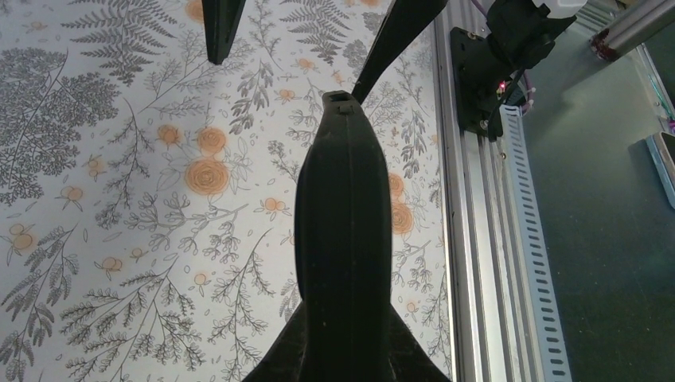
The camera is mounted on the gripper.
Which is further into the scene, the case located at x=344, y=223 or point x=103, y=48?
point x=103, y=48
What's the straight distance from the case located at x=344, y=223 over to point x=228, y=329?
26.4cm
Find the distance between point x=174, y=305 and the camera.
27.5cm
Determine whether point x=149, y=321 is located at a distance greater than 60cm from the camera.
no
